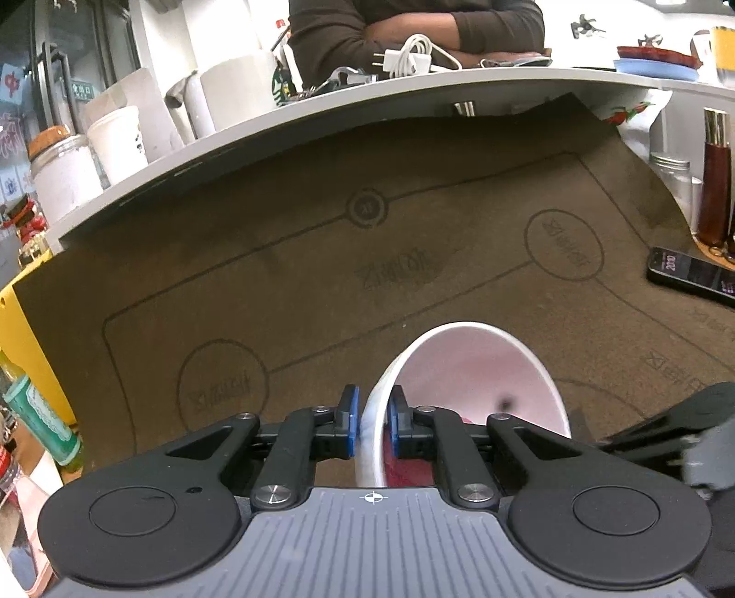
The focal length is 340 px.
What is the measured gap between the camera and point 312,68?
0.347 m

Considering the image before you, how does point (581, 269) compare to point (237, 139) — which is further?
point (581, 269)

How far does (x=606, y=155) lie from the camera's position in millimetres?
358

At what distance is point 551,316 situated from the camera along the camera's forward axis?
29.4 cm

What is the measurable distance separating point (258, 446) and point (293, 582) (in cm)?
5.5

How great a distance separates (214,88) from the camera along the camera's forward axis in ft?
0.927

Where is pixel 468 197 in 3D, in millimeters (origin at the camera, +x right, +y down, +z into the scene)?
(104, -128, 354)

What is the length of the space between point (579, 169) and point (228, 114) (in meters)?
0.436

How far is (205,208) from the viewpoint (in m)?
0.299

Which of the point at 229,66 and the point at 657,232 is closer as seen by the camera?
the point at 229,66

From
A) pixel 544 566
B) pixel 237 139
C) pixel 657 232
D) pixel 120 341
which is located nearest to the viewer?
pixel 544 566

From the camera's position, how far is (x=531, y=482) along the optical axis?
0.205ft

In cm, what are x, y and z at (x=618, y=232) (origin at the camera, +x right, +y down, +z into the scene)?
(30.3, -10.1, 33.8)

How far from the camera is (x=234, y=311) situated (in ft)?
1.008

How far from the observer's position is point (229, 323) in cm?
30.6

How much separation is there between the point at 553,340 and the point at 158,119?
502mm

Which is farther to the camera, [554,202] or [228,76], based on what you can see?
[554,202]

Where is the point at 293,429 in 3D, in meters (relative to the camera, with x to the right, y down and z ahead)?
(-0.023, 0.033, 0.092)

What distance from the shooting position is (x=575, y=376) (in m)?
0.240

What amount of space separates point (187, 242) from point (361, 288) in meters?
0.182

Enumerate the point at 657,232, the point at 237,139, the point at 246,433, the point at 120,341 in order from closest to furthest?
the point at 246,433
the point at 237,139
the point at 120,341
the point at 657,232

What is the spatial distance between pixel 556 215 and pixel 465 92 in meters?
0.189

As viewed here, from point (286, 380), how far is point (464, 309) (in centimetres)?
17.8
